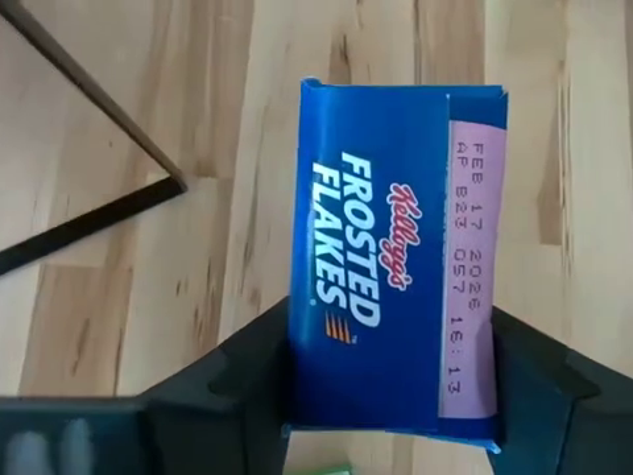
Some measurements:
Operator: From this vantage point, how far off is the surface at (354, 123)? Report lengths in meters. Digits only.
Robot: 0.080
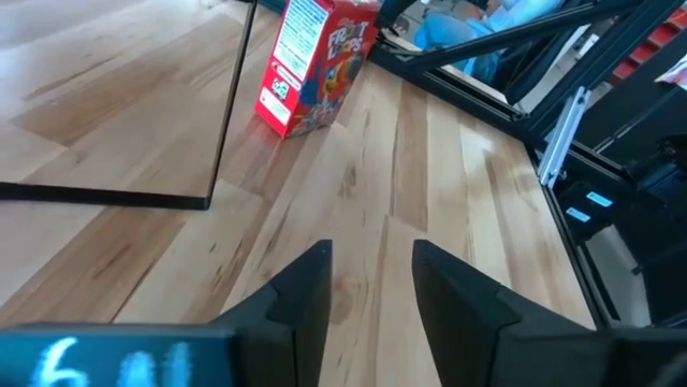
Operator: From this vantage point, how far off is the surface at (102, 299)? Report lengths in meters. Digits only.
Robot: 0.170
